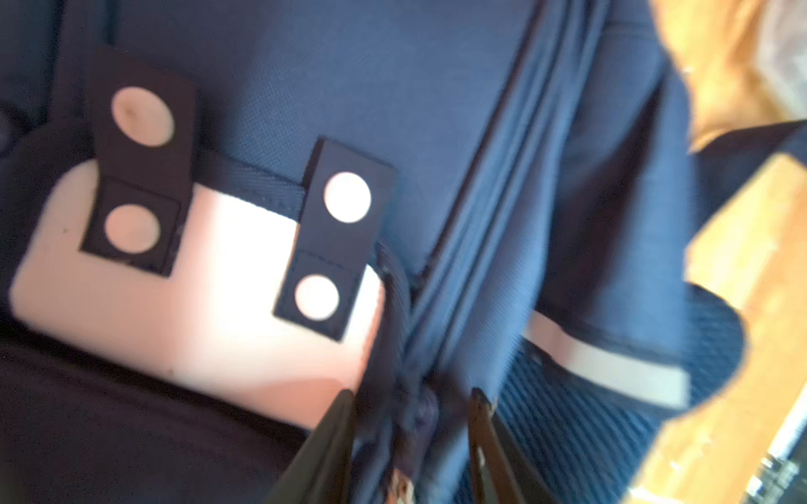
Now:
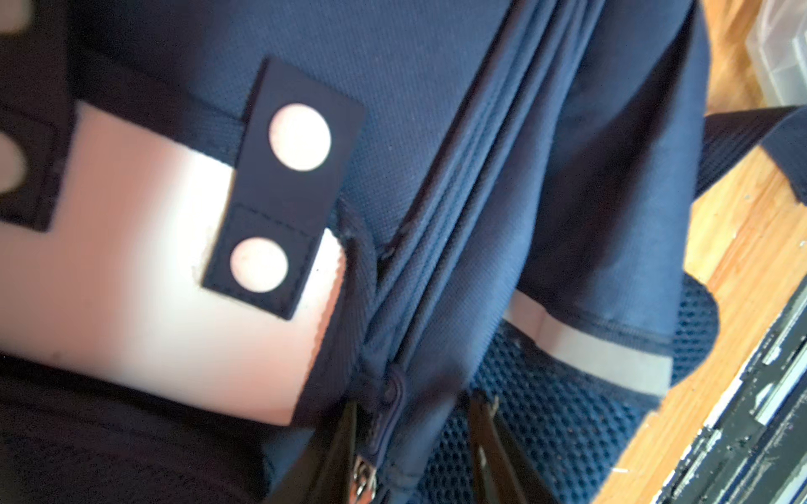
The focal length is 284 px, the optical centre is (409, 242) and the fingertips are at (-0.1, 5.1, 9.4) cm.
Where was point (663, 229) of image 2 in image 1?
[659, 251]
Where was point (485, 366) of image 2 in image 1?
[510, 382]
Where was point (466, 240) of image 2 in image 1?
[485, 268]
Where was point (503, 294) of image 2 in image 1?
[521, 315]
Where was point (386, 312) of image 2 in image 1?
[419, 335]
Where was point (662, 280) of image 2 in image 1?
[664, 297]
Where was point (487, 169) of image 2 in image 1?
[500, 208]
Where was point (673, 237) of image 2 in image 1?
[671, 258]
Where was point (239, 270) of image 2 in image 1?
[301, 302]
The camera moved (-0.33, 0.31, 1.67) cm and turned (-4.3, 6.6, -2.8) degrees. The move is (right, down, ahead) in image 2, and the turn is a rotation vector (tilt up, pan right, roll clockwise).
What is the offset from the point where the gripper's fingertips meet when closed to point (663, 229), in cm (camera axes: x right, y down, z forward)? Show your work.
In image 1: (659, 251)
Lens distortion: small
Without the rotation = (659, 251) rotated by (4.3, -6.6, 2.8) degrees = (606, 240)
Disparity in x = 606 - 663 = -57 px
Pixels from centre = 606 - 409 = 197 px
Depth = (focal length × move right - pixels from centre × move ahead) / disparity = (284 × (-0.33) - 197 × 1.67) / (-57) = (-93.72 - 328.99) / (-57) = -422.71 / (-57) = 7.4 cm
Right of the camera = (x - centre x) × depth / focal length = (663 - 409) × 7.4 / 284 = 6.6 cm
Down from the camera = (y - centre y) × depth / focal length = (229 - 242) × 7.4 / 284 = -0.3 cm
Offset = (right, down, depth) - fingertips = (6.6, -0.3, 7.4) - (-0.1, 5.1, 9.4) = (6.7, -5.4, -2.0) cm
Between the fingers? no
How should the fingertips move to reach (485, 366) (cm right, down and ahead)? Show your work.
In image 1: (510, 382)
Lens distortion: small
Without the rotation = (510, 382) rotated by (4.3, -6.6, 2.8) degrees = (466, 356)
Disparity in x = 466 - 485 = -19 px
Pixels from centre = 466 - 409 = 57 px
Depth = (focal length × move right - pixels from centre × move ahead) / disparity = (284 × (-0.33) - 57 × 1.67) / (-19) = (-93.72 - 95.19) / (-19) = -188.91 / (-19) = 9.9 cm
Right of the camera ≈ 2.7 cm
Down from the camera ≈ 4.0 cm
Offset = (right, down, depth) - fingertips = (2.7, 4.0, 9.9) - (-0.1, 5.1, 9.4) = (2.8, -1.1, 0.5) cm
Between the fingers? maybe
